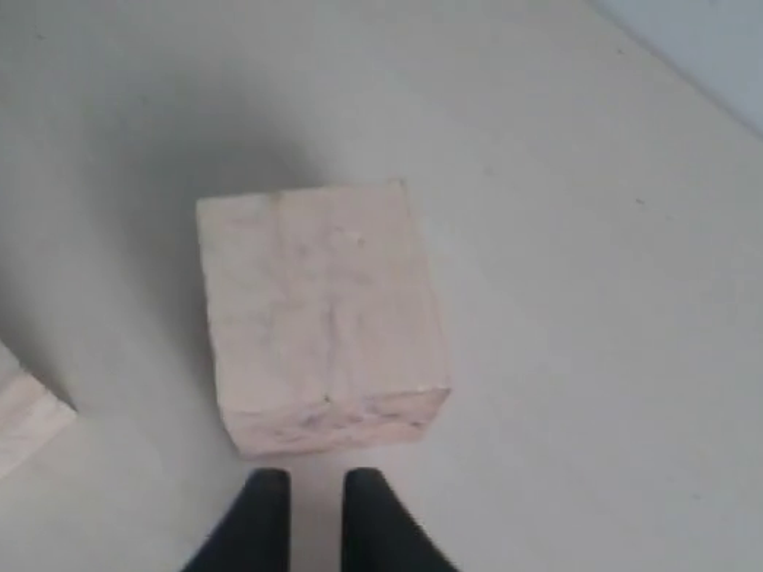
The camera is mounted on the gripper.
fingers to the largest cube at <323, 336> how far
About 11.4 centimeters.

